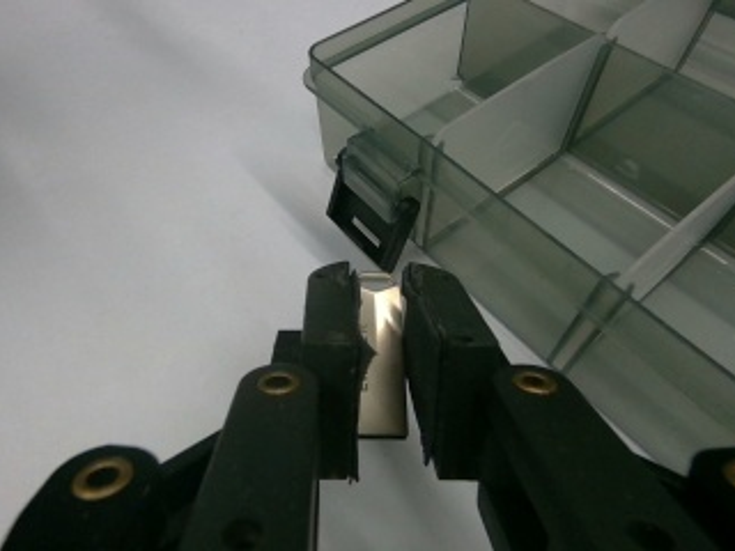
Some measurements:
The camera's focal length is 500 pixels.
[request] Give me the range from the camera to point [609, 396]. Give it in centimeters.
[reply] 11.1 centimeters.
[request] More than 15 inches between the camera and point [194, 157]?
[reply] No.
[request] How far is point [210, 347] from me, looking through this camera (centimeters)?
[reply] 13.0 centimeters.
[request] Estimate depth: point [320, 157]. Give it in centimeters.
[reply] 16.9 centimeters.
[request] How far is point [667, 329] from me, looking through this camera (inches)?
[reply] 3.4 inches.
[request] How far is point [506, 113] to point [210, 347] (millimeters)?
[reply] 97 millimeters.
